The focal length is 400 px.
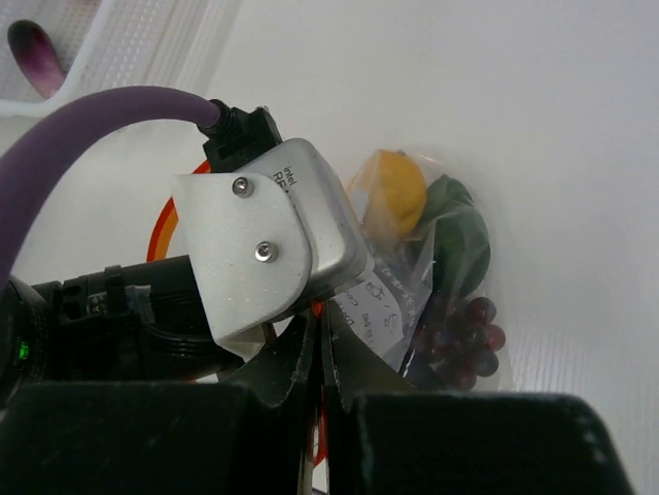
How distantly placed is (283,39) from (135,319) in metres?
0.394

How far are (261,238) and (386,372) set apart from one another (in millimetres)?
48

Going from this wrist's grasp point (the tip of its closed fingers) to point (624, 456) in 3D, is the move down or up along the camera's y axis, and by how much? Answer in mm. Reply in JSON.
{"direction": "down", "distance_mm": 125}

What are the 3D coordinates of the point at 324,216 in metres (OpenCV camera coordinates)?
(-0.001, -0.009, 0.106)

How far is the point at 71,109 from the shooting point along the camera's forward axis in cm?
6.6

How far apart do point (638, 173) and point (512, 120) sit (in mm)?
110

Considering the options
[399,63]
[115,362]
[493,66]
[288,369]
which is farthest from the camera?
[399,63]

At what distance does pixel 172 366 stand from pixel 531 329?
0.891 ft

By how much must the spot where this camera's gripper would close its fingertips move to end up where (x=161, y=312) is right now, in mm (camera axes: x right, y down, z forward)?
(-65, 5, 14)

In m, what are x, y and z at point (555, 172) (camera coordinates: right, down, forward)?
(0.193, -0.067, 0.342)

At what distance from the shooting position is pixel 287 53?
1.457ft

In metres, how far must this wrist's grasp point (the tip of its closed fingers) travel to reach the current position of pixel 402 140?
0.276

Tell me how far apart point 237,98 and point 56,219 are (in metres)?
0.258

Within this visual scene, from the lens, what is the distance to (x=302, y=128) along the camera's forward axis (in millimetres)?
415

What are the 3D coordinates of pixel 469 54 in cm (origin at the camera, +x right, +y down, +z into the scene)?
(13.6, -19.1, 38.9)

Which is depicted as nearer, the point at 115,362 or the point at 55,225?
the point at 115,362

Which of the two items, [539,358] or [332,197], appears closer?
[332,197]

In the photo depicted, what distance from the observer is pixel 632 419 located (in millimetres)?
287

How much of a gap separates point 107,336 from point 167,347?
0.023 metres

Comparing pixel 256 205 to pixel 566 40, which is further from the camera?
pixel 566 40

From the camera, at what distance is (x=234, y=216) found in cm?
10.9

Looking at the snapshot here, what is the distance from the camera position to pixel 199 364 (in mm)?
170

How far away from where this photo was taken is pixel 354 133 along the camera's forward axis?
0.399m

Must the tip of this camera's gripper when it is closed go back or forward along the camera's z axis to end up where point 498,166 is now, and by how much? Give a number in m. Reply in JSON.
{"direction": "forward", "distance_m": 0.206}

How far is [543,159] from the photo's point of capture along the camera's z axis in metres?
0.347

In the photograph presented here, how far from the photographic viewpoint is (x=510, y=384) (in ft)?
1.022

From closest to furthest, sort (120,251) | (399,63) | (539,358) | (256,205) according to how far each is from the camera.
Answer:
(256,205), (539,358), (399,63), (120,251)
